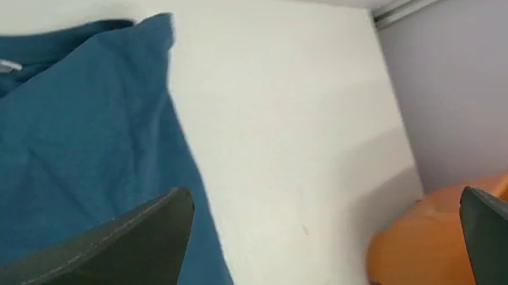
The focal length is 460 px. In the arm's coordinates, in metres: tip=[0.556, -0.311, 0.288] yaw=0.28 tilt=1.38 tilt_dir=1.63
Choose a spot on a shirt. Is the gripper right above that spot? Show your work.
Shirt: at (57, 128)
Where the gripper would land: (20, 275)
Offset right in the image ≈ -0.006 m (as if seen from straight overhead; perspective puts the point's pixel right of the landing spot)
Offset up in the image ≈ 0.104 m
Image right, in the arm's axes = (cos(yaw), sin(yaw)) = (cos(0.28), sin(0.28)) = (0.961, 0.276)
Image up, in the arm's axes = (-sin(yaw), cos(yaw)) = (-0.276, 0.961)
Move = offset right × image right + offset up × image up = -0.006 × (0.961, 0.276) + 0.104 × (-0.276, 0.961) = (-0.034, 0.098) m
Goal = tip + move = (0.556, -0.311) + (-0.034, 0.098) = (0.522, -0.213) m
Length of the move = √((-0.034)² + 0.098²) = 0.104 m
Lined up (within 0.02 m)? 0.104 ≥ 0.02, so no
